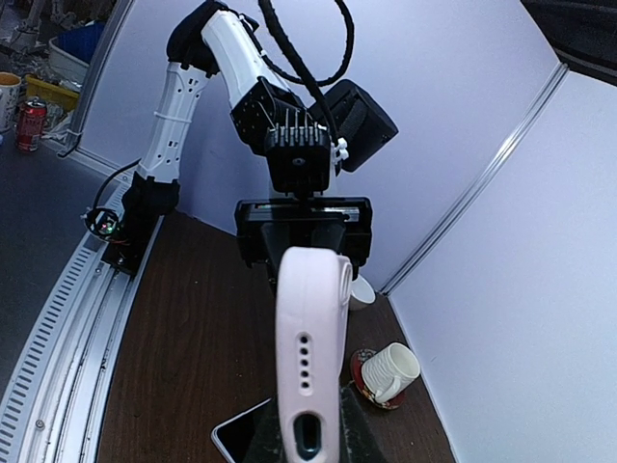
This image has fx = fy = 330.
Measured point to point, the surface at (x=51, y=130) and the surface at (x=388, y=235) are 966 millimetres apart.
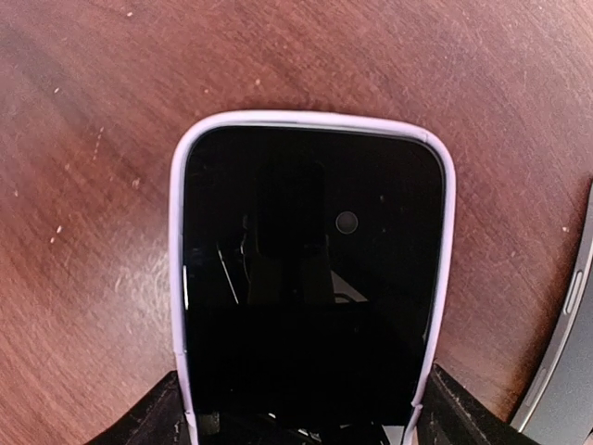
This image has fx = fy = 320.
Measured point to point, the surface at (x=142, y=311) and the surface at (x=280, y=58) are 90 millimetres apart.
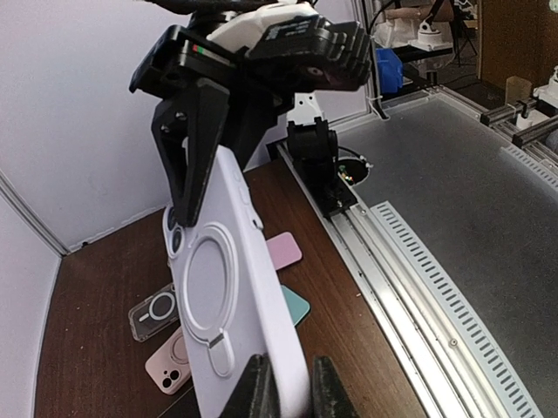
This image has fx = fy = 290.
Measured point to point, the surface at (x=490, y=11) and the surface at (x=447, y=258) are 2840 millimetres apart.
